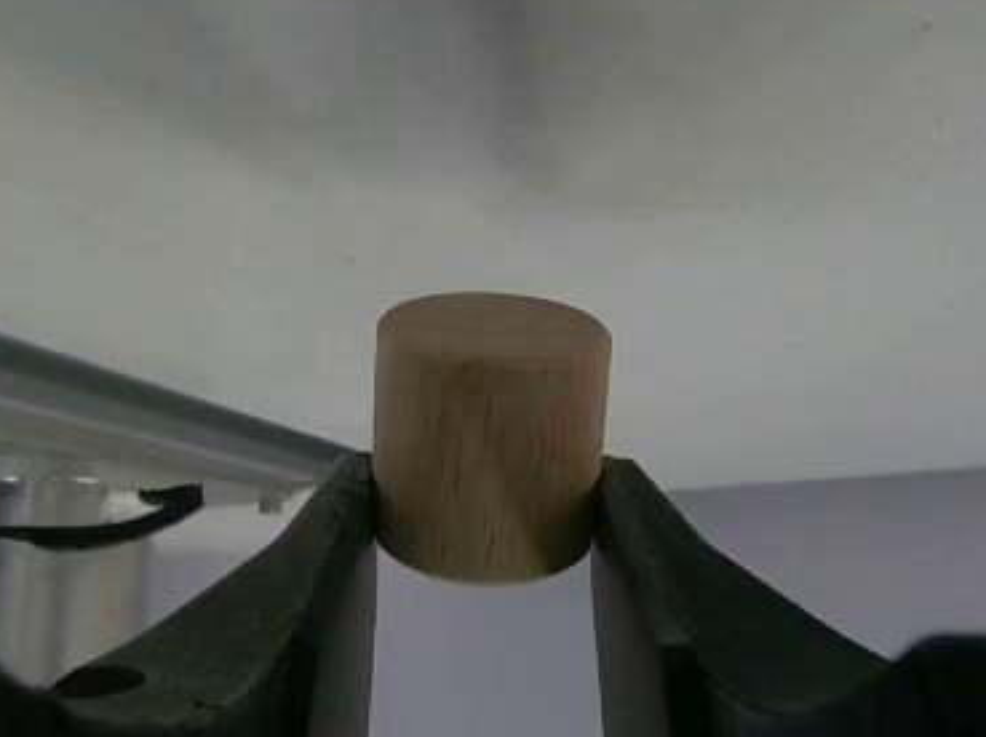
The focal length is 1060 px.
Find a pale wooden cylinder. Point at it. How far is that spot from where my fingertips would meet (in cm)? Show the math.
Where the fingertips would meet: pixel (495, 453), depth ≈ 14.9 cm
Pale wooden cylinder: pixel (490, 431), depth ≈ 12.5 cm
Ahead = object depth − fingertip depth = 12.5 − 14.9 = -2.4 cm
Right of the fingertips ≈ 0.0 cm
Down from the fingertips ≈ -0.6 cm
Total distance = √(ahead² + right² + down²) = √((-2.4)² + 0.0² + (-0.6)²) = 2.5 cm
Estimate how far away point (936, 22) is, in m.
0.123
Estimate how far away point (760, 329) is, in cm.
25.1
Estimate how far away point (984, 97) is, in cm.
14.1
